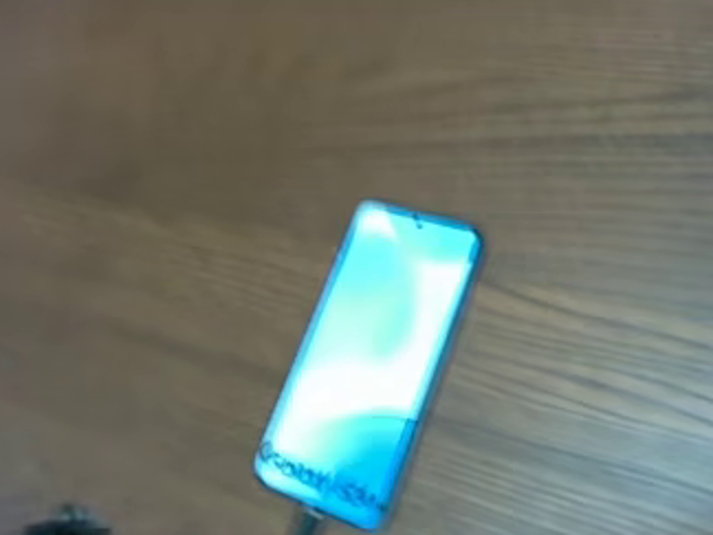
At what distance from the camera does the phone appear? No need to be exact.
36 cm
What is the longest dimension of the phone? No need to be exact.
16 cm
